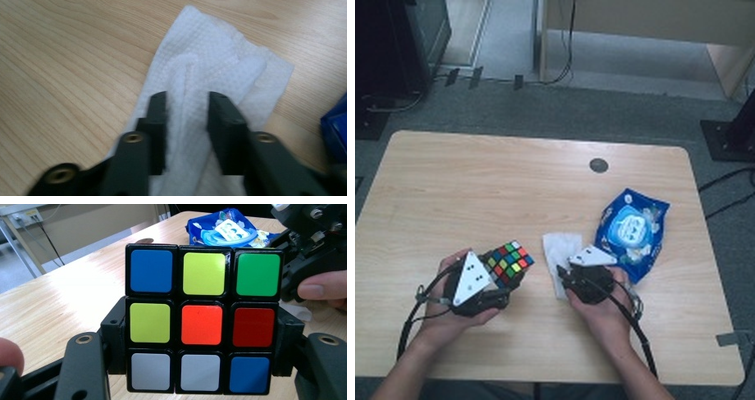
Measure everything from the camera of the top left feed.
What's the camera depth reading for the white wipe at (214, 61)? Answer in a sentence.
The depth is 118 mm.
Estimate depth: the spot at pixel (64, 25). Answer in a sentence.
The depth is 160 mm.
Let me know how far beyond the spot at pixel (128, 142) the spot at pixel (91, 28) sits along the viewing direction. Tell me briefly.
Approximately 95 mm.
What is the Euclidean distance between the white wipe at (214, 61) and the spot at pixel (91, 28)? Tell me briefly.
About 109 mm, straight-line.
Please compare the spot at pixel (40, 83) and the spot at pixel (34, 22) and say which is nearer to the camera. Answer in a sentence.
The spot at pixel (40, 83) is the nearer one.
Tell me how far into the scene the spot at pixel (32, 94) sits, measured from the camera. Answer in a sentence.
Its depth is about 123 mm.
I'm wondering how far the spot at pixel (34, 22) is from the spot at pixel (64, 18). Tell me briefly.
approx 24 mm
